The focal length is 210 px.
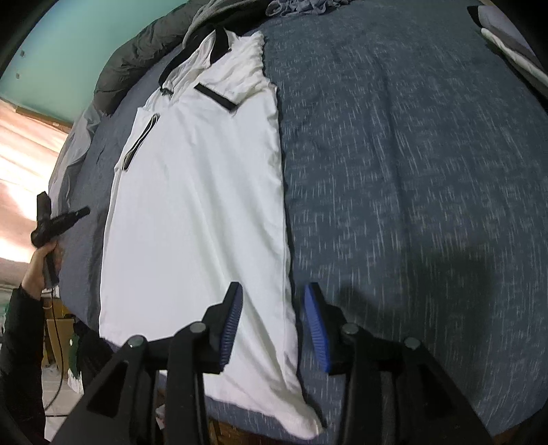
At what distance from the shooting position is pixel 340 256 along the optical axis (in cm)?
17.1

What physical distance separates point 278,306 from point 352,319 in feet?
0.218

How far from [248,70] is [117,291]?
47.2cm

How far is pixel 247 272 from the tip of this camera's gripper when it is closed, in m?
0.080

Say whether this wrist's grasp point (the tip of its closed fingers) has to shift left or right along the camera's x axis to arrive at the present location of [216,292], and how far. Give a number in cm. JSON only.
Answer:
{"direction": "left", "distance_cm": 6.3}

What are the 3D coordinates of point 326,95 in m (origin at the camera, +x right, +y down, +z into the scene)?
(0.066, -0.178, 0.222)

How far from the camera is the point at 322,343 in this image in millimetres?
78

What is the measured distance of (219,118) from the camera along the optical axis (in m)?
0.281

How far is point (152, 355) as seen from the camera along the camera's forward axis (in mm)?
64

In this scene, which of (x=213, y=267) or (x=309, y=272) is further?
(x=213, y=267)

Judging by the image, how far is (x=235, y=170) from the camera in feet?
0.794

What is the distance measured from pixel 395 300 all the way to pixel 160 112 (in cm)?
55.9

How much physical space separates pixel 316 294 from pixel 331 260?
0.070 meters

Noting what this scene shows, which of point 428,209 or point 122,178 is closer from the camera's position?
point 428,209

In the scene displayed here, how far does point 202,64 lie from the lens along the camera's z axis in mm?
364

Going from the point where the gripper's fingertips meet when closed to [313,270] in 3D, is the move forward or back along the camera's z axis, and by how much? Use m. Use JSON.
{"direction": "forward", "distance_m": 0.050}

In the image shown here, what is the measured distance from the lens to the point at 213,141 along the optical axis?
0.272 m

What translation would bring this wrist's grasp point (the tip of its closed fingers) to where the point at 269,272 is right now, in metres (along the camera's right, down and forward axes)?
(-0.006, -0.001, 0.066)

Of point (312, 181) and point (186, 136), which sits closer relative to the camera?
point (312, 181)

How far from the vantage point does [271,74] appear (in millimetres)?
272

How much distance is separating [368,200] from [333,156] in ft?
0.194

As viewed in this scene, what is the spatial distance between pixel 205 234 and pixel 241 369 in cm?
15.7

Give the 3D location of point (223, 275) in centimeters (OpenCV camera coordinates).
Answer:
(-5.4, 4.3, 21.5)

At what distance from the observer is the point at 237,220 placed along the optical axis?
22.4 centimetres

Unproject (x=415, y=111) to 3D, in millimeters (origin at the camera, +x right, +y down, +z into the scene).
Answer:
(151, -132, 161)

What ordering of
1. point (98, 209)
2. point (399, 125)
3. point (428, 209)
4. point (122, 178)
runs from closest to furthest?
point (428, 209), point (399, 125), point (122, 178), point (98, 209)

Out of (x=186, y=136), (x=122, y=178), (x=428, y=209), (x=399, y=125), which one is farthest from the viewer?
(x=122, y=178)
